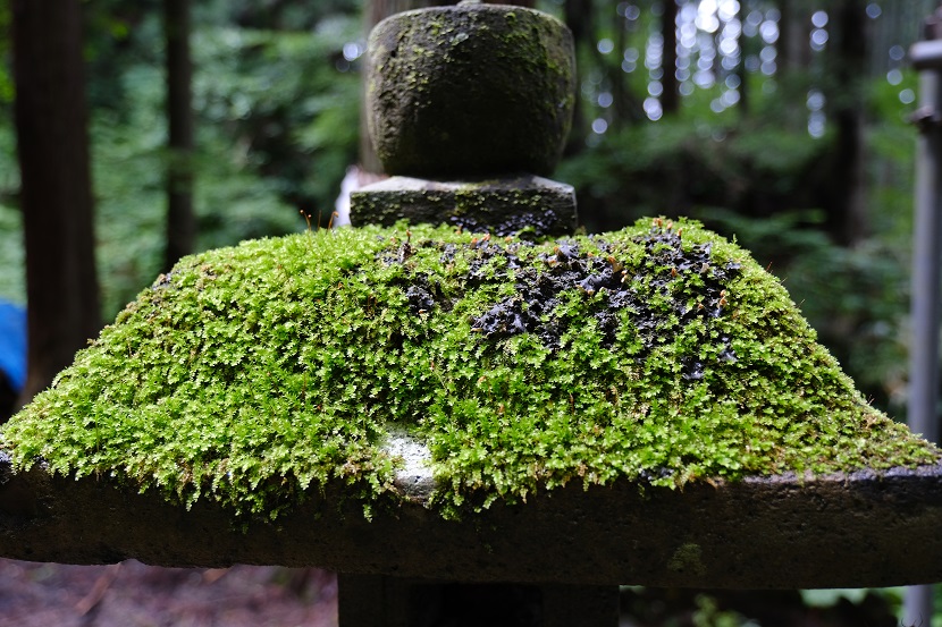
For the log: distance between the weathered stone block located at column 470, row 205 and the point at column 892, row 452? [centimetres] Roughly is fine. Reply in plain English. The point at column 892, row 452 lies at a distance from the weathered stone block located at column 470, row 205 of about 29 centimetres.
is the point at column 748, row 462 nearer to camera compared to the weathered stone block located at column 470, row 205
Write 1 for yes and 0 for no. 1
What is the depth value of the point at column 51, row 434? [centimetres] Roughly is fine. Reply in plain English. In camera coordinates, the point at column 51, row 434 has a depth of 40 centimetres.
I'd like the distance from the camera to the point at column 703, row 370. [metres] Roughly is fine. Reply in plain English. The z-distance from the camera to the point at column 703, row 370 is 0.39 metres.
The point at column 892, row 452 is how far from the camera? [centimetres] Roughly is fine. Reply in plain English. From where the picture was taken, the point at column 892, row 452 is about 36 centimetres away.
